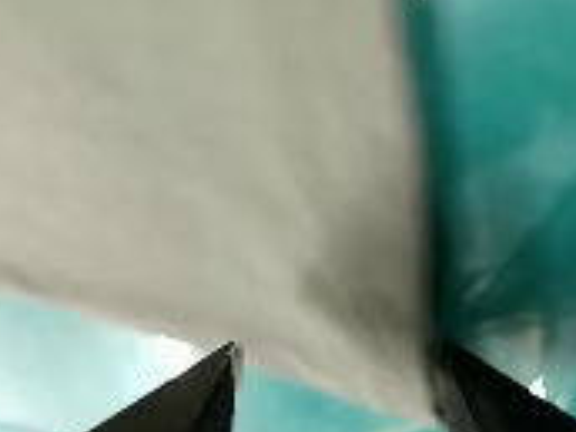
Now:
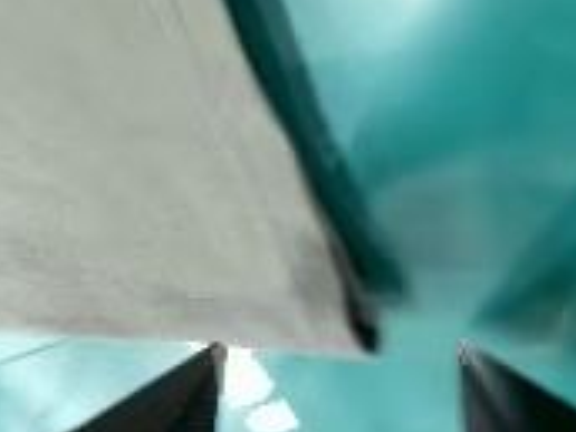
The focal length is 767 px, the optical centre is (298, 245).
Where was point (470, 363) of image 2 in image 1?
on the gripper
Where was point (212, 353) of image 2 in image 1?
on the gripper
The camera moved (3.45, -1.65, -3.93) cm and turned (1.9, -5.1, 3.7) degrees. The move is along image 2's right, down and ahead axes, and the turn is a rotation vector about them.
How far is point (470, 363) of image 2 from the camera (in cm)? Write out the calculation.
Same point in image 1: it moves with the camera, so can't triangulate
Depth ≈ 15.3 cm
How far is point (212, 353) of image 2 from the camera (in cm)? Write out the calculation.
Same point in image 1: it moves with the camera, so can't triangulate
Depth ≈ 16.0 cm
